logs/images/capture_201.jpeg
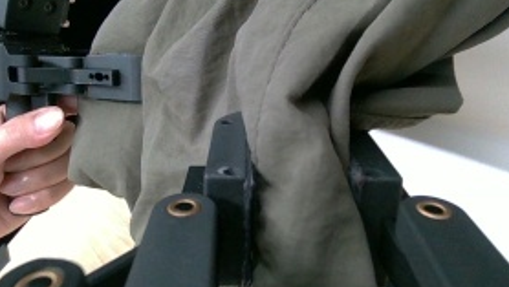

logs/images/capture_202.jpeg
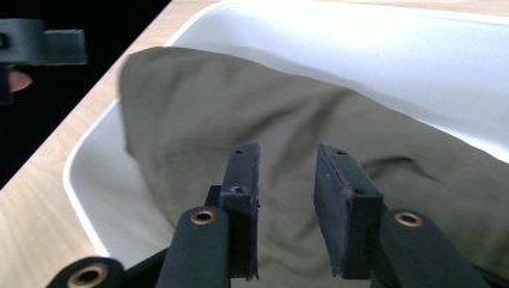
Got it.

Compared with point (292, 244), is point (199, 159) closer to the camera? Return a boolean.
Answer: false
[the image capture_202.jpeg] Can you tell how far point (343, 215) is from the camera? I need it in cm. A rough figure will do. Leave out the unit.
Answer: 7
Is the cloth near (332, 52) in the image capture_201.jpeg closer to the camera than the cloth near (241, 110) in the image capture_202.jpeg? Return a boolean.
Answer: true
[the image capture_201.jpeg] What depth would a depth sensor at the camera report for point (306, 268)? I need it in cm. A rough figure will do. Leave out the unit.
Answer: 7
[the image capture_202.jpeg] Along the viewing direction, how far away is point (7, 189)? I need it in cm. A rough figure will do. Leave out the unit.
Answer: 45
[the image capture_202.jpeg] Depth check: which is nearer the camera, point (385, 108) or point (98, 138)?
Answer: point (385, 108)
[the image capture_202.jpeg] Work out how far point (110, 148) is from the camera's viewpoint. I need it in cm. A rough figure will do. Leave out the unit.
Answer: 26
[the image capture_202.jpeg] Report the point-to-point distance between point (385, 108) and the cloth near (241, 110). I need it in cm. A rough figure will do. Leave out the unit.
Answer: 9
